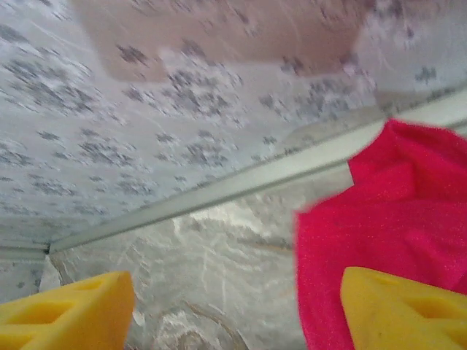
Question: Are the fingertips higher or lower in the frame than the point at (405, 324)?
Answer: higher

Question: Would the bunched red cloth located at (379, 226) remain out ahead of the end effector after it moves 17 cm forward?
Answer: no

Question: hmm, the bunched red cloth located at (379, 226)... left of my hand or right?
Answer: right

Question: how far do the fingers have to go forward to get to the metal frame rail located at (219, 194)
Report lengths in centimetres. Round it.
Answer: approx. 18 cm

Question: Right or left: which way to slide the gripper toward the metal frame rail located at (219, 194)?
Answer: left

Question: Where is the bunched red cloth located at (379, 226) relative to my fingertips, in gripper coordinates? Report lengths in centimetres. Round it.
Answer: 9 cm right, 3 cm down, 8 cm forward

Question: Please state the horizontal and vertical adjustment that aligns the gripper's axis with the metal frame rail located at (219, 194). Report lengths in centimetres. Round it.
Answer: 2 cm left, 7 cm down

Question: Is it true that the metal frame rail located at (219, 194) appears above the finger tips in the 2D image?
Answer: yes

